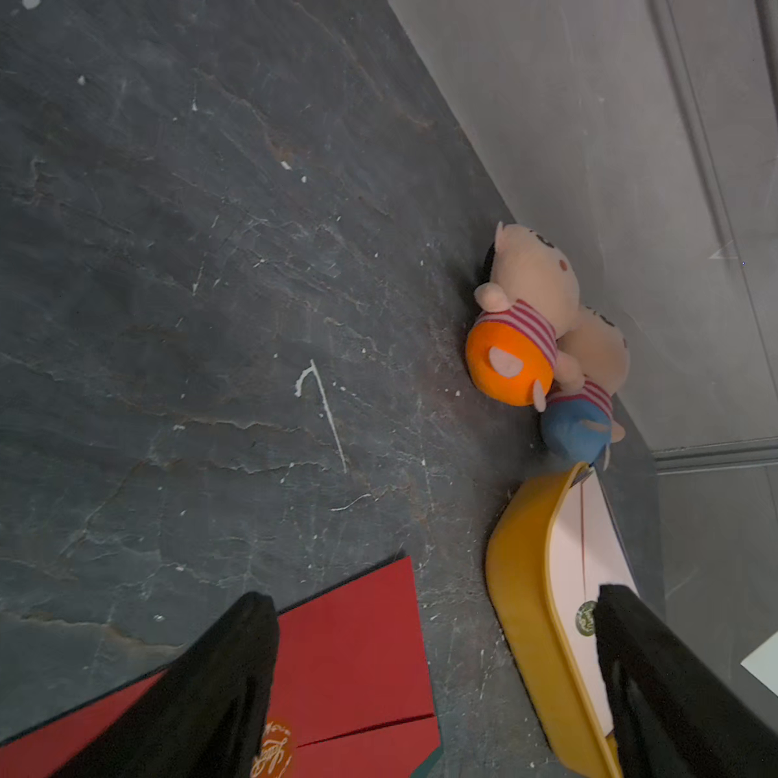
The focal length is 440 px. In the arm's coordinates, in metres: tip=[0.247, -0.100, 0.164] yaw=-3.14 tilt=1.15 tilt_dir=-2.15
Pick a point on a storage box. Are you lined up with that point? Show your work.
Storage box: pixel (522, 606)
Going straight down, the gripper lands at: (151, 595)
Error right in the picture ≈ 0.245 m
Error up in the picture ≈ -0.014 m
Picture right, in the arm's axes = (cos(yaw), sin(yaw)) = (cos(-3.14), sin(-3.14)) = (-1.000, -0.002)
Picture up, in the arm's axes = (-sin(yaw), cos(yaw)) = (0.002, -1.000)
Move = error right × picture right + error up × picture up = 0.245 × (-1.000, -0.002) + (-0.014) × (0.002, -1.000) = (-0.245, 0.014) m
Target = tip + move = (0.247, -0.100) + (-0.245, 0.014) = (0.002, -0.086) m
Length of the move = √((-0.245)² + 0.014²) = 0.245 m
Lined up (within 0.02 m)? 0.245 ≥ 0.02, so no
